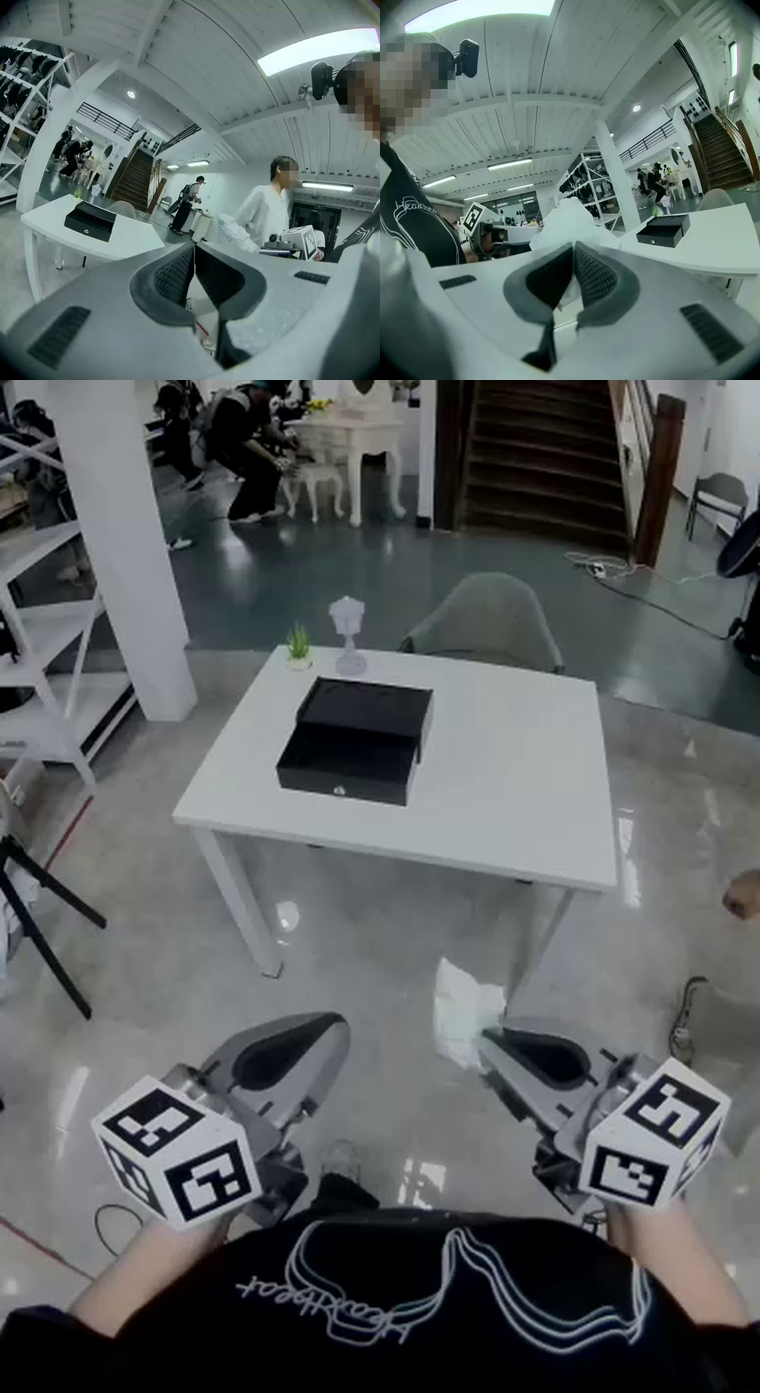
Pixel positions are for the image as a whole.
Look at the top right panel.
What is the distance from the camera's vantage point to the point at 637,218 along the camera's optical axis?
185.7cm

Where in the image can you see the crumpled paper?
[569,222]

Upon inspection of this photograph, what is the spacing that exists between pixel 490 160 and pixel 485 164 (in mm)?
195

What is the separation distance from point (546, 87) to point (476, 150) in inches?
82.81

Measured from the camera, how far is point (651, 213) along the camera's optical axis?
240.6 centimetres

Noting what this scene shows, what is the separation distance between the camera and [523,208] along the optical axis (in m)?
5.756

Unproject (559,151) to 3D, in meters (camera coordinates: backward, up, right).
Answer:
(-3.382, 1.215, -0.342)

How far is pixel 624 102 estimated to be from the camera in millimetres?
4581

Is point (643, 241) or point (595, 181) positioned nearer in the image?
point (643, 241)

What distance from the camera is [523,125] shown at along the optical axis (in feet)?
6.632

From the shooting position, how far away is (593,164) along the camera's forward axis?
249.0 cm

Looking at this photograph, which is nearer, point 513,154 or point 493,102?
point 493,102

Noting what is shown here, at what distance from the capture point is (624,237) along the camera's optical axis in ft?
2.408

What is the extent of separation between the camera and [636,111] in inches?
208.20

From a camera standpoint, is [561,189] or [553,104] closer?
[553,104]

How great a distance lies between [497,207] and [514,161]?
4080 millimetres

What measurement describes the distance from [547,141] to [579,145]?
0.907 meters

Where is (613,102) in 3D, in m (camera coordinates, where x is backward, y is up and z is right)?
(-1.603, 1.572, 0.758)
